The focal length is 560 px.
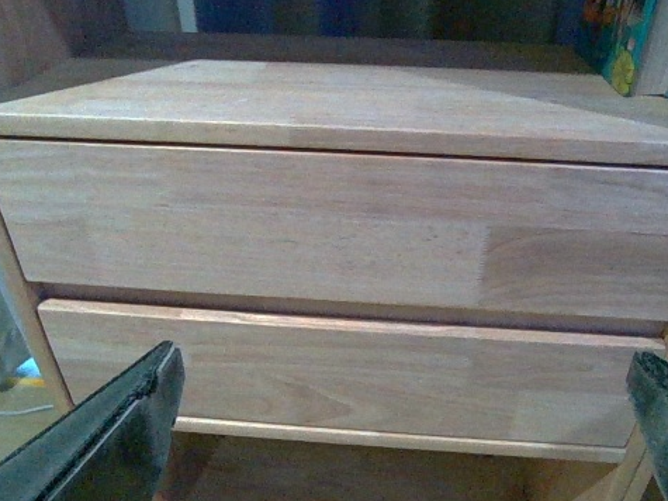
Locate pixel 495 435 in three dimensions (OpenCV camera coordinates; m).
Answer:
(0.155, 0.177, 0.532)

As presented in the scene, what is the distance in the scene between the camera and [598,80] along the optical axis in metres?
0.490

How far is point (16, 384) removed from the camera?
46.38 inches

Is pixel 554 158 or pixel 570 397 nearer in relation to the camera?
pixel 554 158

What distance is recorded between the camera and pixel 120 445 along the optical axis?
0.080 meters

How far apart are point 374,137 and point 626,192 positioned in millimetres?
181

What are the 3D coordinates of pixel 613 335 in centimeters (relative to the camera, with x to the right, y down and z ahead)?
(23.8, 7.2, 46.7)

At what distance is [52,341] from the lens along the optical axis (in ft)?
1.727

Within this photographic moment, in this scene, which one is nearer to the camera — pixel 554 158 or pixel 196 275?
pixel 554 158

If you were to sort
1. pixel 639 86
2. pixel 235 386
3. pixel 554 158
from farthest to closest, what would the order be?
pixel 235 386
pixel 639 86
pixel 554 158

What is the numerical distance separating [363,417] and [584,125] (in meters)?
0.323

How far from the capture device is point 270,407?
54.1cm

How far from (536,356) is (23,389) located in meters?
1.084

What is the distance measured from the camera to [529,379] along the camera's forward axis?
19.19 inches

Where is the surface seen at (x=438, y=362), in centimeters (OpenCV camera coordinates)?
(9.1, 9.8, 48.8)

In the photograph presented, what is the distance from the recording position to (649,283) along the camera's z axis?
1.392 ft

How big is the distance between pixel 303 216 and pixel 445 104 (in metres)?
0.139

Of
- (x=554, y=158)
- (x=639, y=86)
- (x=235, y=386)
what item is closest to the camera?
(x=554, y=158)

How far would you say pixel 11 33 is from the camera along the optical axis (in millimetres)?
466

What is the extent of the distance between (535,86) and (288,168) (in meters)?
0.233

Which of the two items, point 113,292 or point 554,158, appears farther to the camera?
point 113,292

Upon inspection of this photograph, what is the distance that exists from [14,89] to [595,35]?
0.520 m

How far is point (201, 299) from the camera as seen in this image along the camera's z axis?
0.488 metres
